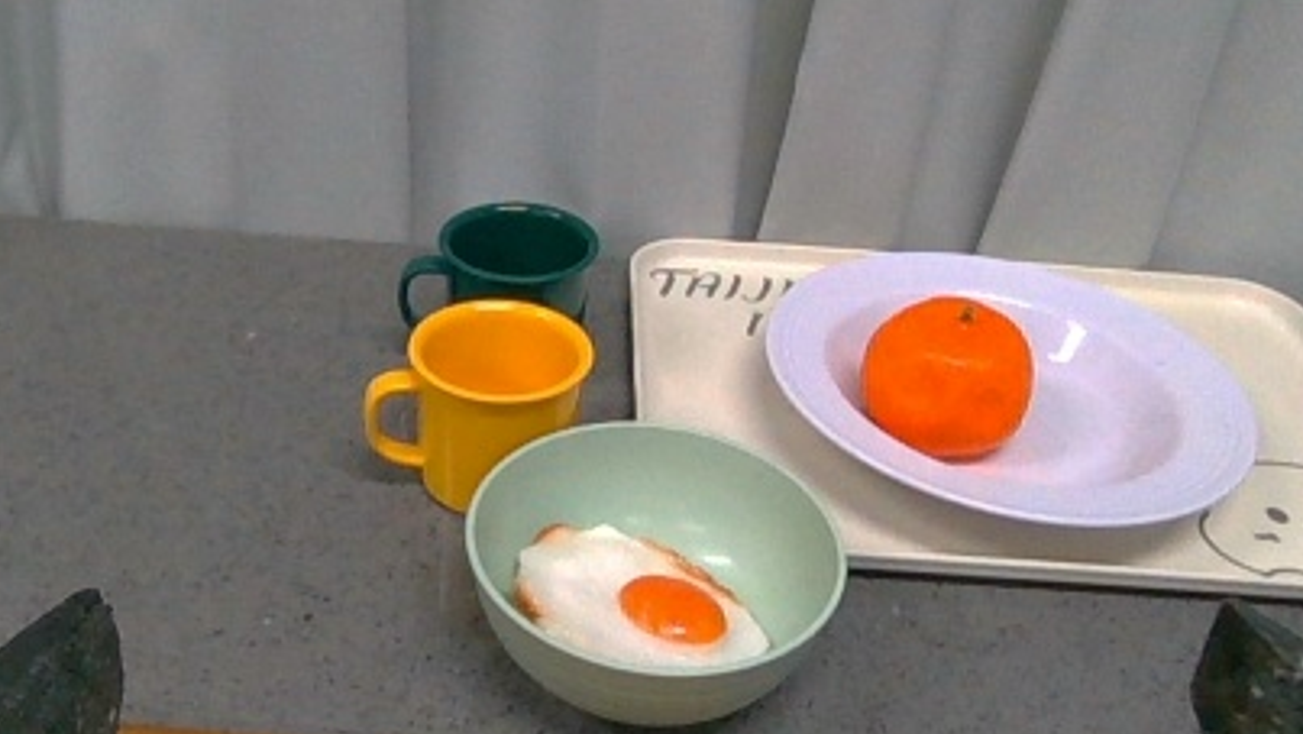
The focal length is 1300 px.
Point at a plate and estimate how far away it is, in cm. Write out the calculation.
Pixel: (1136, 434)
Edges: (770, 314), (1248, 464)
Size in the image = sqrt((1248 - 770)**2 + (464 - 314)**2) = 501 px
True size ~ 22.5 cm
Distance from the camera = focal length * true size / size in the image = 1300 * 22.5 / 501 = 58.4 cm
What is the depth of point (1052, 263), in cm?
73.2
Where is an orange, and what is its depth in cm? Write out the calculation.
Pixel: (952, 360)
Edges: (864, 376), (1033, 376)
Size in the image = 1033 - 864 = 169 px
True size ~ 7.3 cm
Distance from the camera = focal length * true size / size in the image = 1300 * 7.3 / 169 = 56.2 cm
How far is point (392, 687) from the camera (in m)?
0.462
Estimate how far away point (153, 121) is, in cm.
72.4
